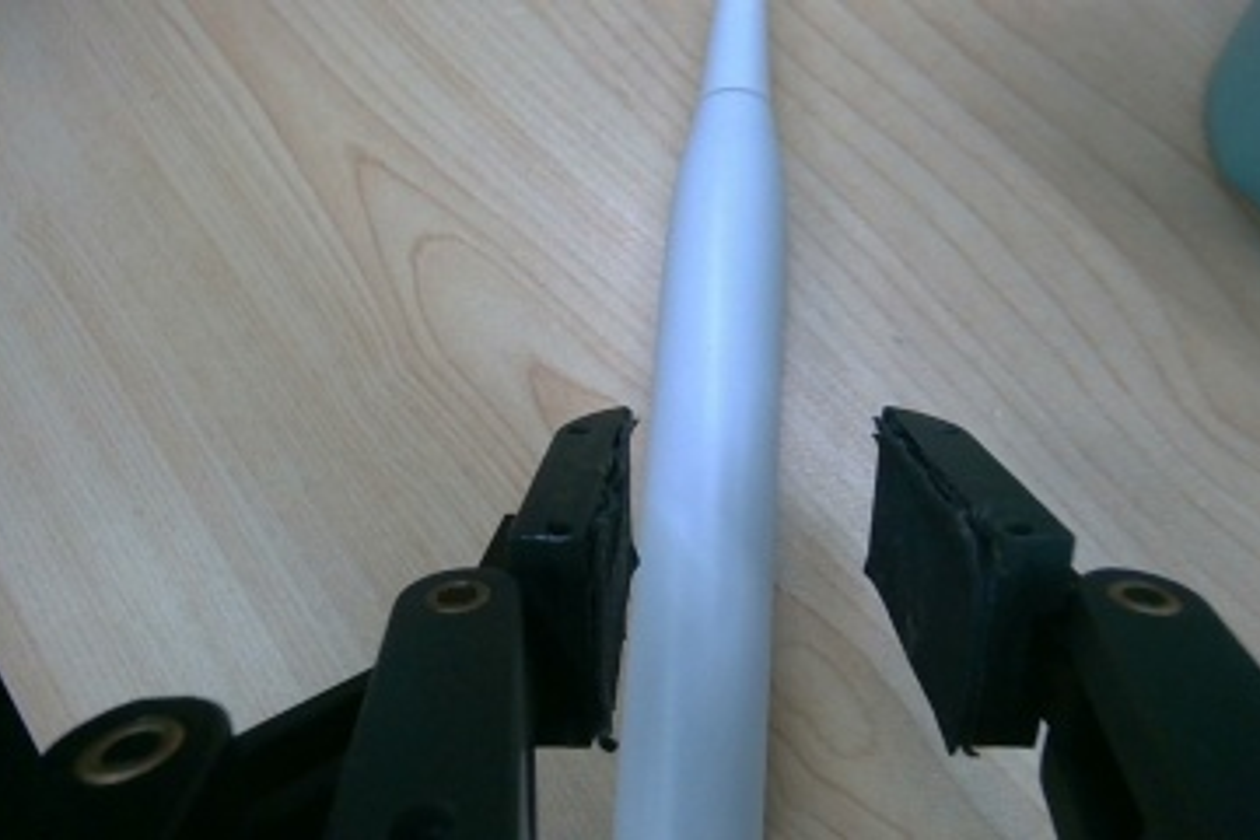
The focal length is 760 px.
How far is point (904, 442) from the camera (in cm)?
9.1
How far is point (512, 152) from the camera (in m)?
0.177
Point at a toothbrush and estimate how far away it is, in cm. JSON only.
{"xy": [691, 789], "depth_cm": 12.3}
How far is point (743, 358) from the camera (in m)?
0.139
